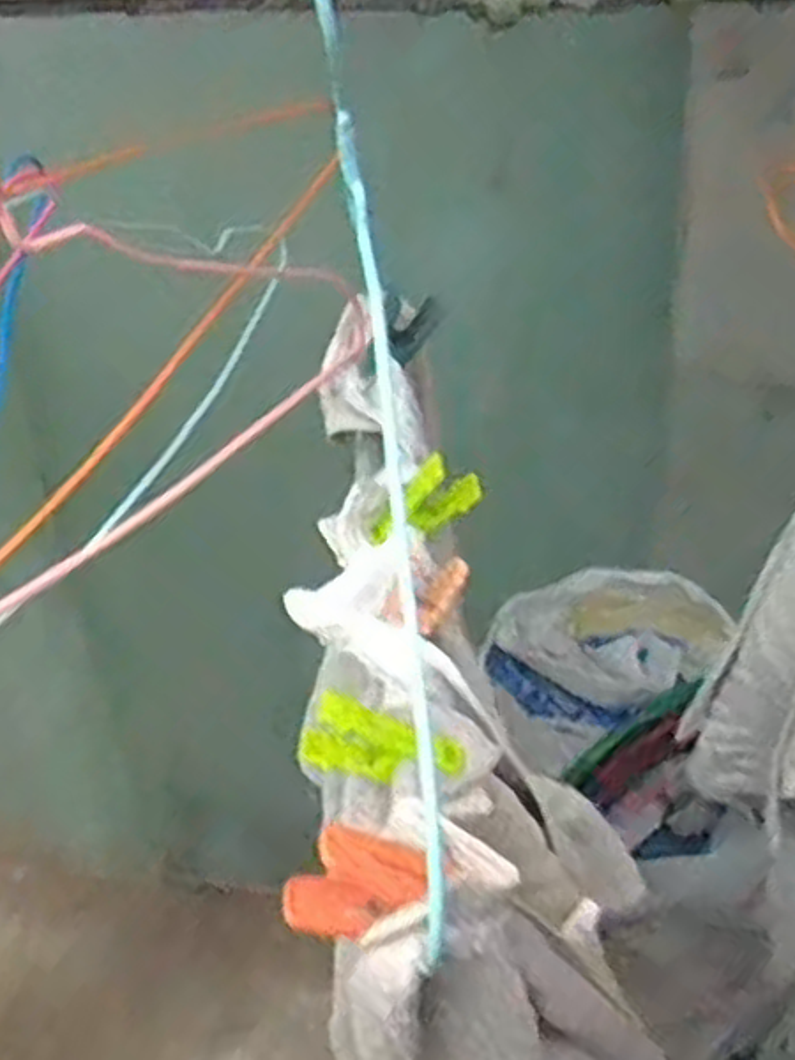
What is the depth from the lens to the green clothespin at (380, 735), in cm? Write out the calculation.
Edges: (308, 714), (458, 777)
Actual span parallel to the image plane ≈ 6.1 cm
Apparent span = √((458 − 308)² + (777 − 714)²) = 163 px
Focal length ≈ 1100 px
Depth = focal length × actual span ÷ apparent span = 1100 × 6.1 ÷ 163 = 41.2 cm
